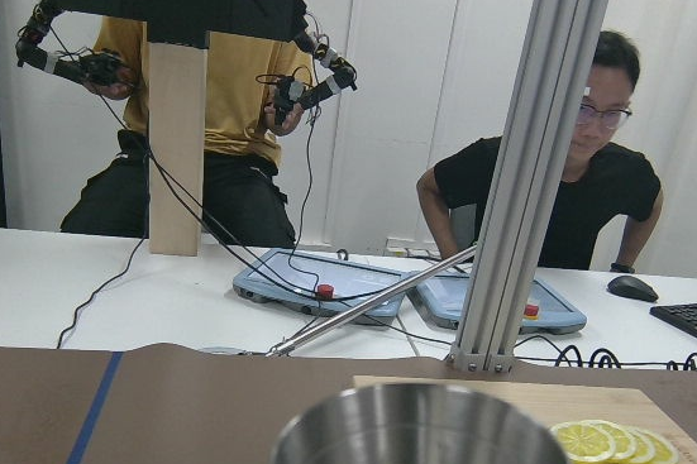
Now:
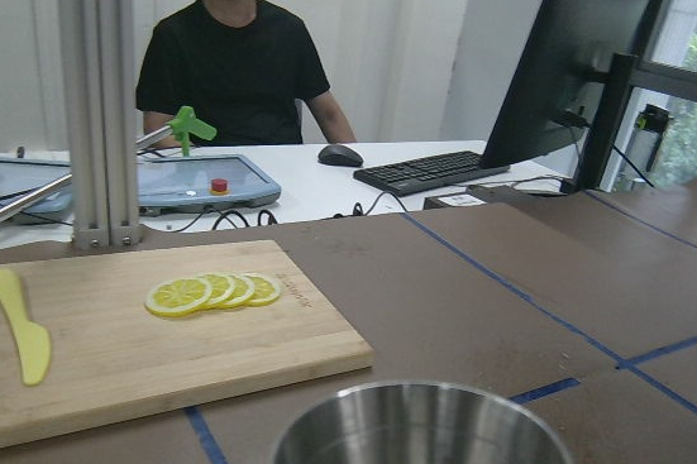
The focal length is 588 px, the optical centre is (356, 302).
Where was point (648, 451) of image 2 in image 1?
out of view
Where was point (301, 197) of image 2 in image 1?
[604, 330]
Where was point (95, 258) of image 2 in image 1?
[481, 384]
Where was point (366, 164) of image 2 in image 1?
[661, 301]
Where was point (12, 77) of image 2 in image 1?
[308, 180]
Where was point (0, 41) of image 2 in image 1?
[307, 149]
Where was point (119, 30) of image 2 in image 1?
[550, 185]
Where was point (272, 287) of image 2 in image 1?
[667, 449]
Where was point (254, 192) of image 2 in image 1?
[562, 321]
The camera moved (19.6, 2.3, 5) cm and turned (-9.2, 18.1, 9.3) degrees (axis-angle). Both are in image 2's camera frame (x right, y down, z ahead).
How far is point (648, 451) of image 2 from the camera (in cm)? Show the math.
In image 1: out of view, so can't triangulate
Depth by eye ≈ 46.1 cm
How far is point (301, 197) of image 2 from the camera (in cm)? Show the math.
In image 1: (604, 330)
Lens distortion: small
Corrected for the turn = (604, 330) rotated by (9.2, -18.1, -9.3) degrees = (400, 213)
Disparity in x = 400 - 301 = 99 px
Pixels from centre = 400 - 356 = 44 px
Depth = (focal length · move right - pixels from centre · move ahead) / disparity = (588 · 19.6 - 44 · 5) / 99 = (11524.8 - 220) / 99 = 11304.8 / 99 = 114.2 cm
